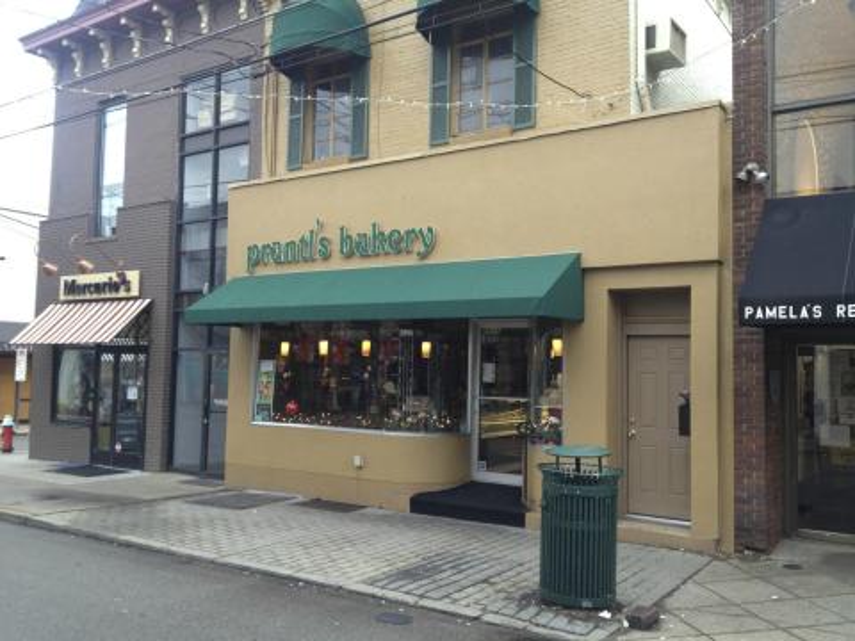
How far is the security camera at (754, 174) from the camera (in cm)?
919.5
